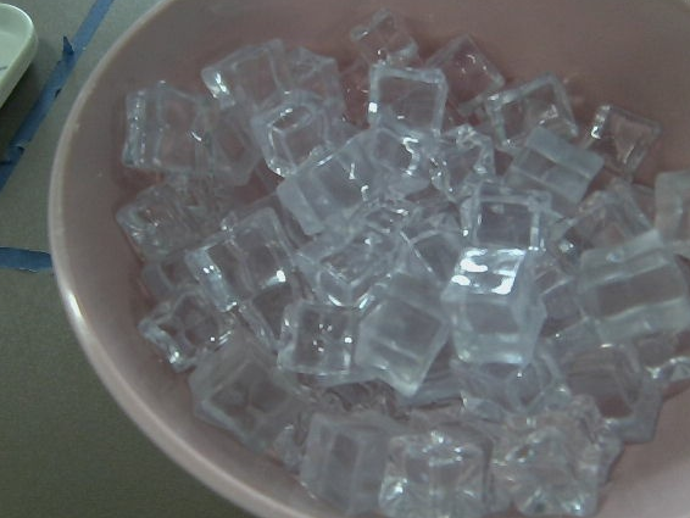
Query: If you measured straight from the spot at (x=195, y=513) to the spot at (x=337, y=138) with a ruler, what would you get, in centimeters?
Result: 13.6 centimeters.
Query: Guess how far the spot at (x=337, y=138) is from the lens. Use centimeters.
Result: 19.6 centimeters.
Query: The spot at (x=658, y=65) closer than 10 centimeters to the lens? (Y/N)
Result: N.
